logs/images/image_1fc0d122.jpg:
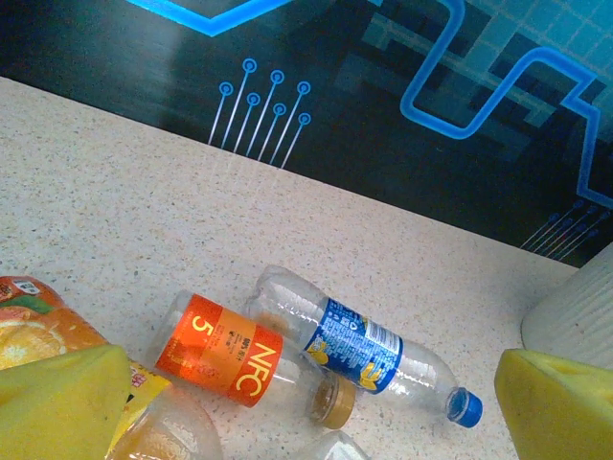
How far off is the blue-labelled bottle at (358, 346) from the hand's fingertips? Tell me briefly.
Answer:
It measures 23.1 cm.
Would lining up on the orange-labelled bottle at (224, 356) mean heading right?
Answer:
no
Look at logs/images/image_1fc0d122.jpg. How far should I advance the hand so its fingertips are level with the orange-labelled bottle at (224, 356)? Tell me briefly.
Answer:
Around 11.8 cm to go.
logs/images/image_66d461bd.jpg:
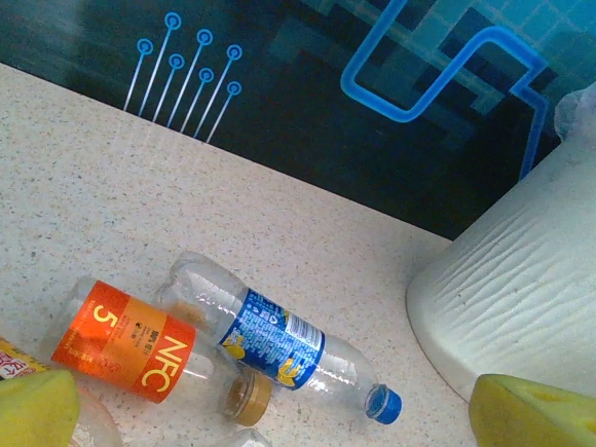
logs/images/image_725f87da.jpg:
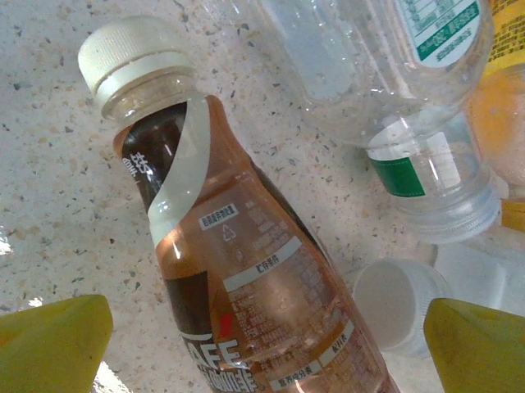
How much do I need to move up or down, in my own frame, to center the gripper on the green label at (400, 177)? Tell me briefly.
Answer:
Around 2.2 cm up, I think.
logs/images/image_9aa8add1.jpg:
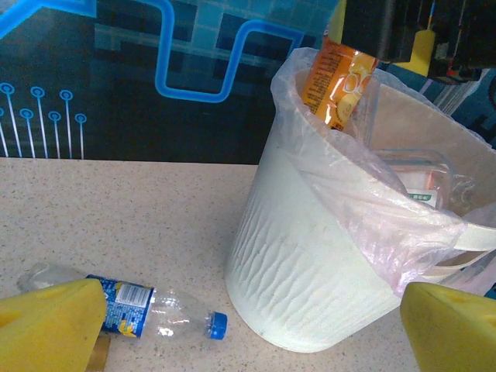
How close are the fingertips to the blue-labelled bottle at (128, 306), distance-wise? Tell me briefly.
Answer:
28.7 cm.
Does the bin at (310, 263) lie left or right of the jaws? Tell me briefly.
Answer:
Right, I think.
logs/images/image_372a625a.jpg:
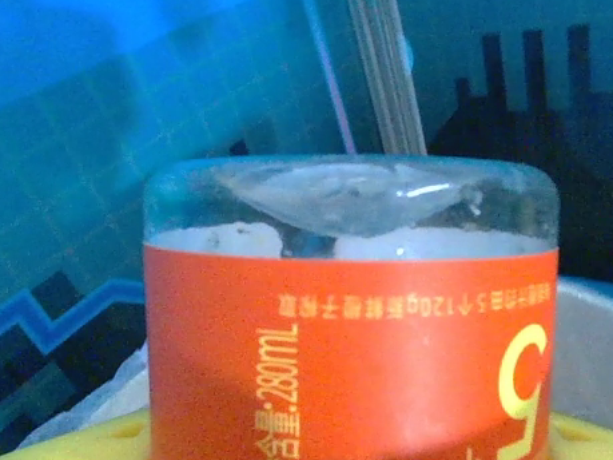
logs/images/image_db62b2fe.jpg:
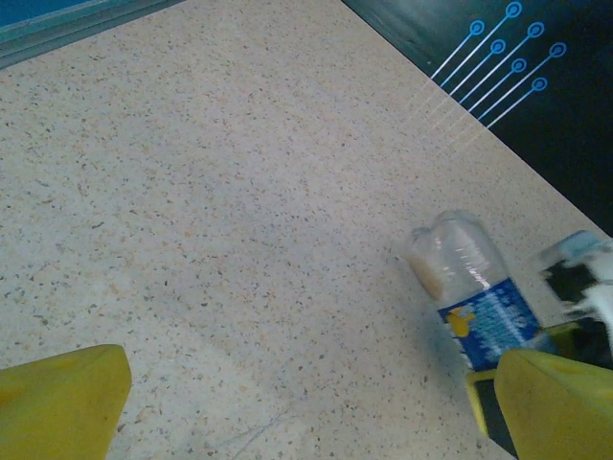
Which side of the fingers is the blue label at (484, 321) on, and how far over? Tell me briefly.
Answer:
Best guess: 11.7 cm right.
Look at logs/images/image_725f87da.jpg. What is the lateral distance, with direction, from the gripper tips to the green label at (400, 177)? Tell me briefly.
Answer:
5.3 cm right.
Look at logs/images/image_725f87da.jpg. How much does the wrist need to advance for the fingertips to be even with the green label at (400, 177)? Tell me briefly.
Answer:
5.0 cm or so.
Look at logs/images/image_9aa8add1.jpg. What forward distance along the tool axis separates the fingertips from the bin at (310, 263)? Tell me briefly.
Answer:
Around 15.0 cm forward.
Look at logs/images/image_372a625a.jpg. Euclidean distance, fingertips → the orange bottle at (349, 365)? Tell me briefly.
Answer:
That's about 4.2 cm.
